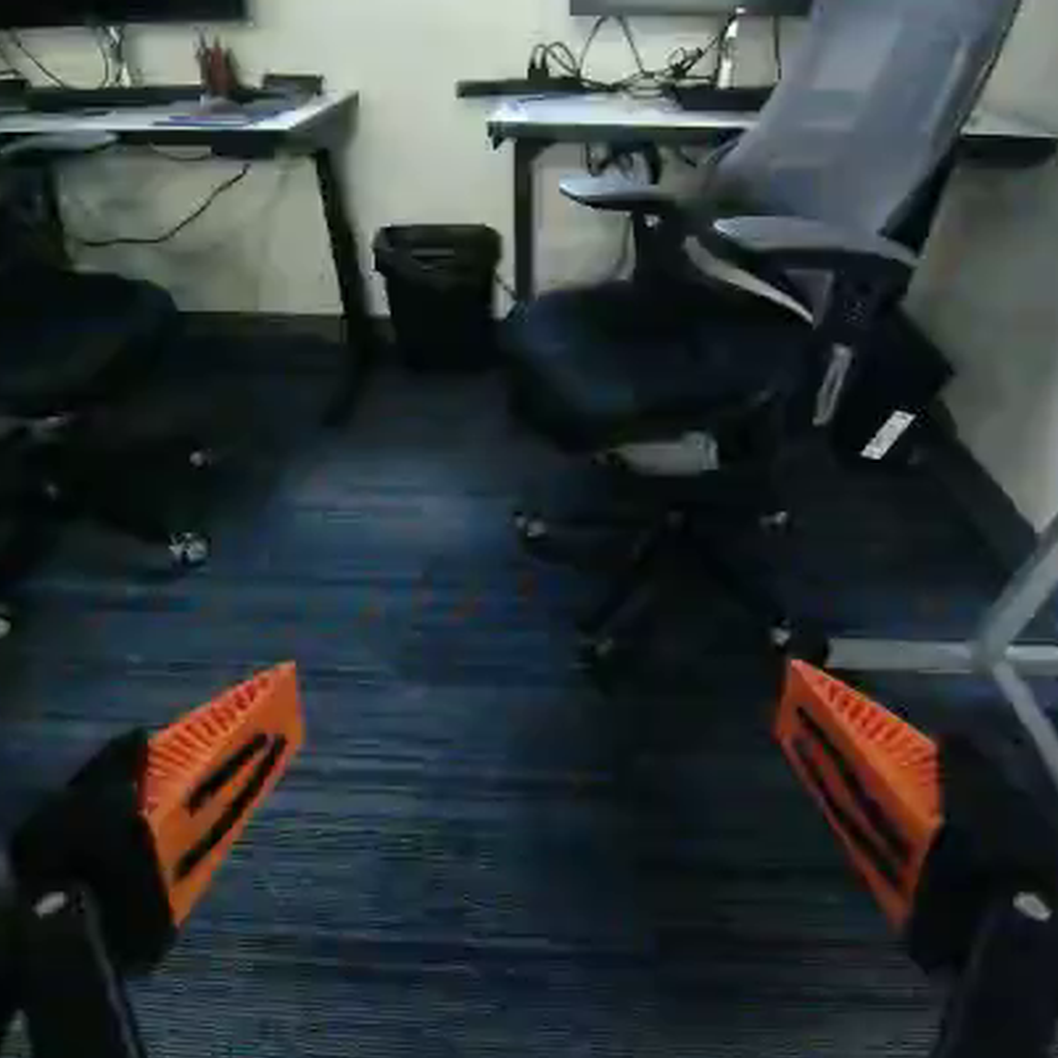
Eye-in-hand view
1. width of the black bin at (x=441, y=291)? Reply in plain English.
The estimated width of the black bin at (x=441, y=291) is 1.1 ft.
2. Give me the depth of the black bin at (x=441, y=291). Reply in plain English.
The picture puts the black bin at (x=441, y=291) at a depth of 6.2 ft.
